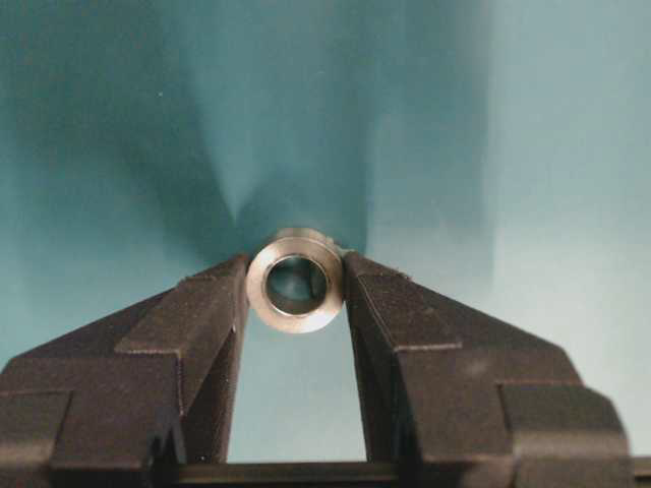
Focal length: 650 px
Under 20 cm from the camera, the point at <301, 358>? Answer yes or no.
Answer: yes
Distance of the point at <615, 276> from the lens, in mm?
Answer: Roughly 140 mm from the viewpoint.
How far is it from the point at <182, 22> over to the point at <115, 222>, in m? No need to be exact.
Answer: Close to 0.04 m.
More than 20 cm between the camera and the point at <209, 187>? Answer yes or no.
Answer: no
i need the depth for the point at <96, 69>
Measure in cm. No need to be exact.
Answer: It's about 13 cm away.
